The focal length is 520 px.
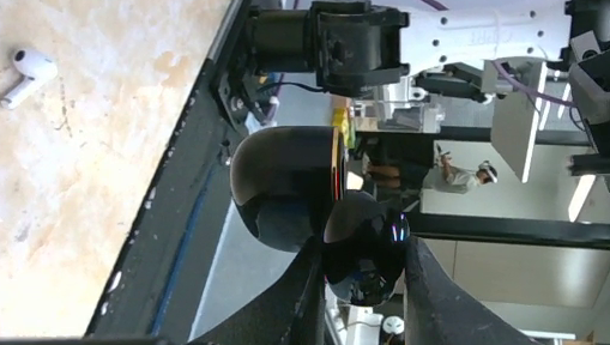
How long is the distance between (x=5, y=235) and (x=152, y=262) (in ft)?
0.438

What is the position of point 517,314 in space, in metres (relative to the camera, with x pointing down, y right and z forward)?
(1.238, 1.849, 4.297)

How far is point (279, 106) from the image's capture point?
65.0cm

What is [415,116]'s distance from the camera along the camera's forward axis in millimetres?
1064

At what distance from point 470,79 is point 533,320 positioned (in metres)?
3.646

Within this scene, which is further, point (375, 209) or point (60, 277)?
point (60, 277)

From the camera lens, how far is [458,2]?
2.624 ft

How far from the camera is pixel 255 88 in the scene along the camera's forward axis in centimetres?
53.3

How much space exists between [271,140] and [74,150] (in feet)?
0.674

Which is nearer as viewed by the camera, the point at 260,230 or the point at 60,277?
the point at 260,230

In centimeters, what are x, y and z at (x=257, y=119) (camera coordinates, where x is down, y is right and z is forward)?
(-5.2, -4.5, 52.2)

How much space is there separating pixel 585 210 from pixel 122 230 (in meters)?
4.893

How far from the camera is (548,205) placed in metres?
4.530

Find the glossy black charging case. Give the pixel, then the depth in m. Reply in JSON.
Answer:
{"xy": [312, 210], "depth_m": 0.132}

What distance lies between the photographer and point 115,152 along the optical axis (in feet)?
1.113

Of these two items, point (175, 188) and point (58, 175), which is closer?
point (58, 175)

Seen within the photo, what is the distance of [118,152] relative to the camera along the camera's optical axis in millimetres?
341

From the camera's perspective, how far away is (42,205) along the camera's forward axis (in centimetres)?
28.1
